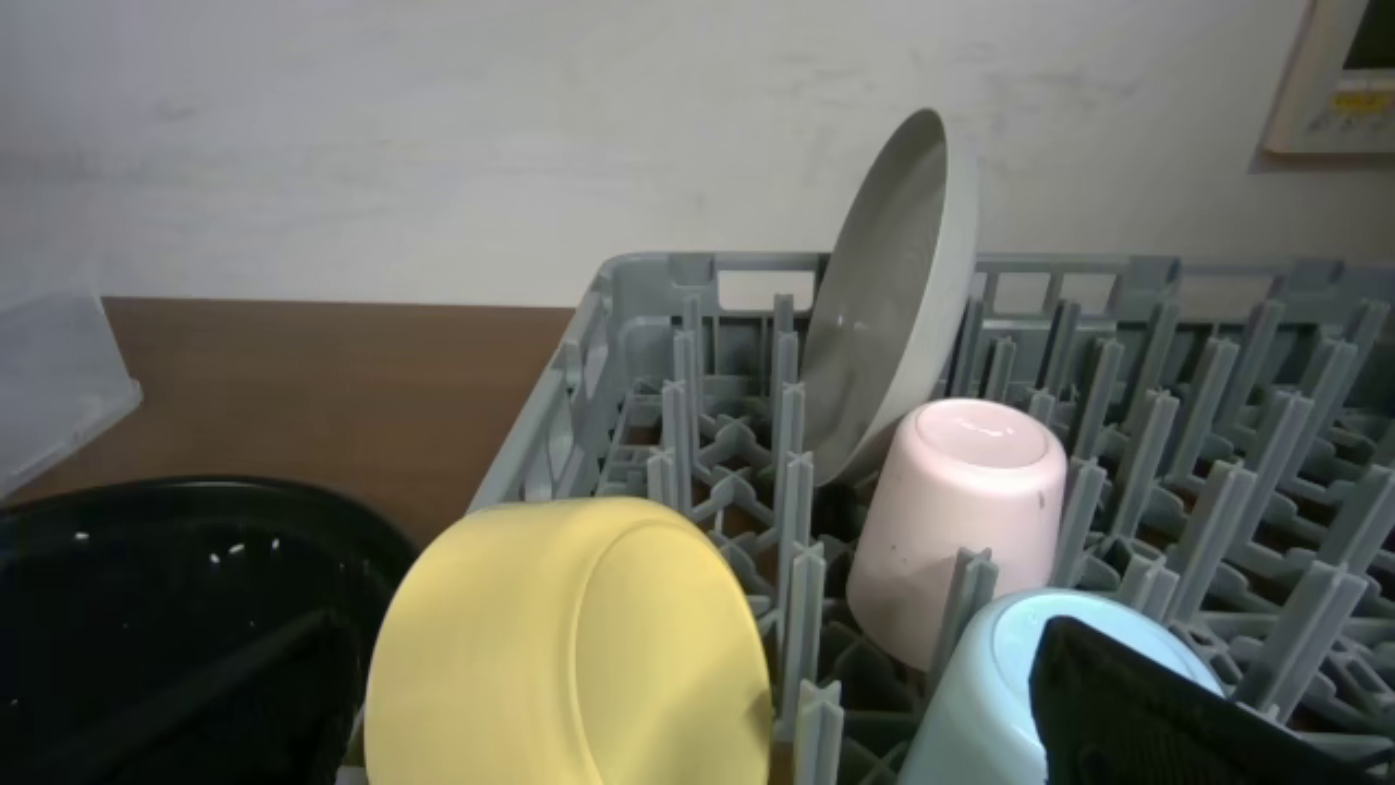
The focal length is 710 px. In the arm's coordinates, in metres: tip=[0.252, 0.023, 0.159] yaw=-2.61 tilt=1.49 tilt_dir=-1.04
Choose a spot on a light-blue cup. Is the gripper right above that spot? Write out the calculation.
Light-blue cup: at (984, 698)
Going straight down, the gripper lands: below the image
Error right in the image ≈ 0.067 m
Error up in the image ≈ 0.043 m
Image right, in the arm's axes = (cos(yaw), sin(yaw)) = (cos(-2.61), sin(-2.61)) = (-0.862, -0.507)
Image up, in the arm's axes = (-sin(yaw), cos(yaw)) = (0.507, -0.862)
Move = error right * image right + error up * image up = 0.067 * (-0.862, -0.507) + 0.043 * (0.507, -0.862) = (-0.036, -0.071) m
Goal = tip + move = (0.252, 0.023) + (-0.036, -0.071) = (0.216, -0.048) m
Length of the move = sqrt((-0.036)^2 + (-0.071)^2) = 0.080 m
Lined up (within 0.02 m)? 0.080 >= 0.02, so no
